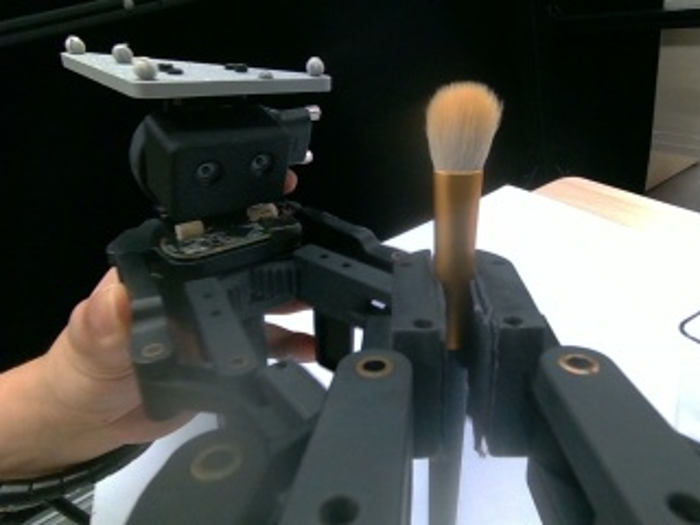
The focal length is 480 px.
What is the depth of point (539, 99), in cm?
141.9
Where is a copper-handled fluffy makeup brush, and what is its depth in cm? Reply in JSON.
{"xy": [464, 106], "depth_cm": 7.9}
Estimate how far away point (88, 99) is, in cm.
90.3
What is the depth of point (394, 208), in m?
1.338
